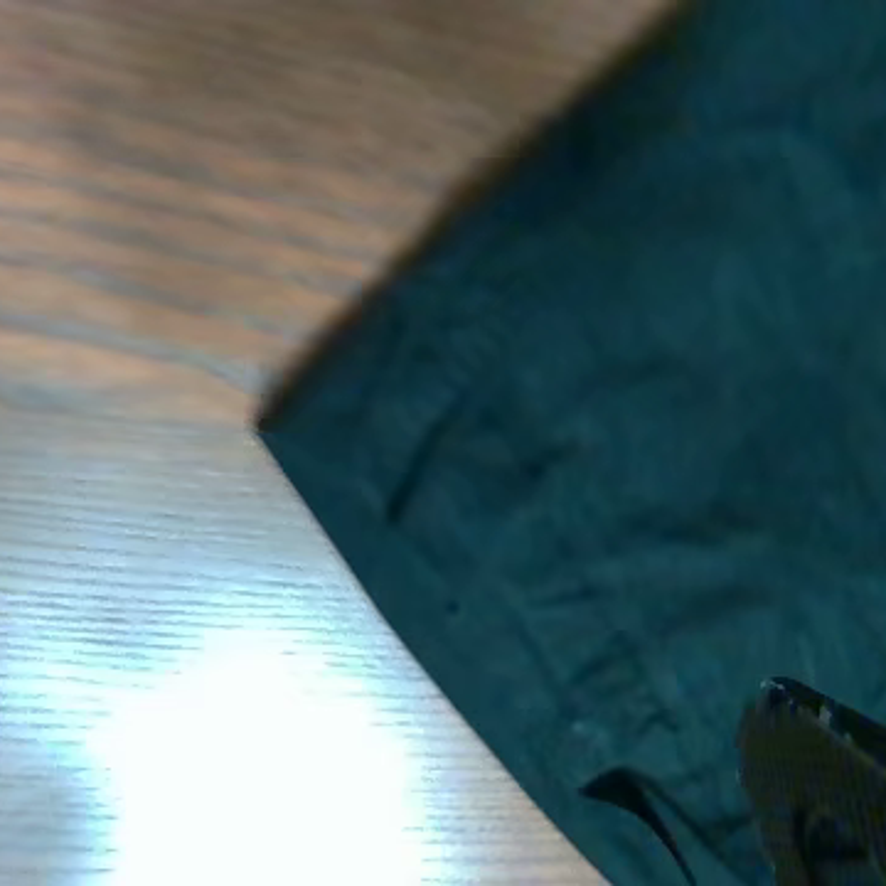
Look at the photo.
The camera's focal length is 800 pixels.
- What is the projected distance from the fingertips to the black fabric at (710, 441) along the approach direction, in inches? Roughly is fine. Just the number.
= 6
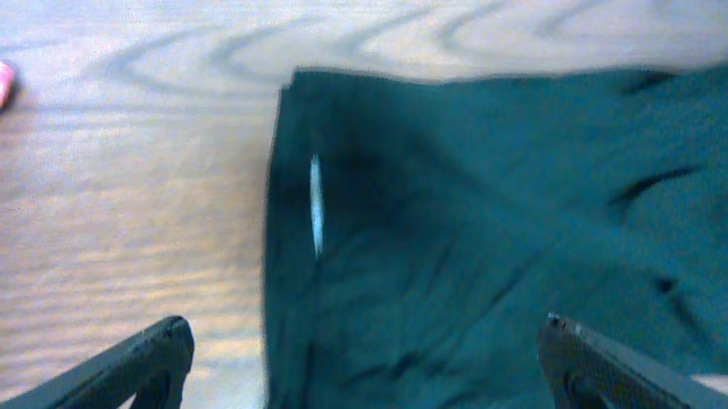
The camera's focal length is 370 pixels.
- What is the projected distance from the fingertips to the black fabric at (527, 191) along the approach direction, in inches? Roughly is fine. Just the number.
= 8
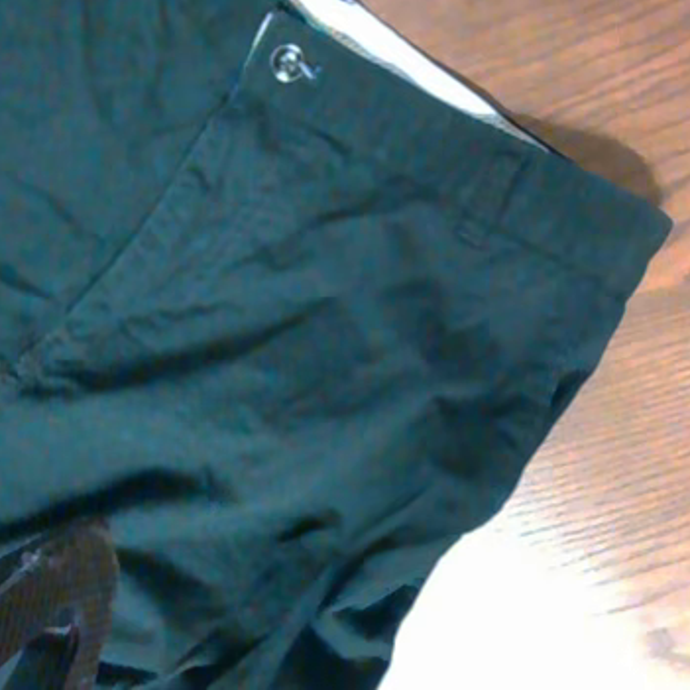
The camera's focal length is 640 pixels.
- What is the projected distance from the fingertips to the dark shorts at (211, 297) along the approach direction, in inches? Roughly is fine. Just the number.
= 9
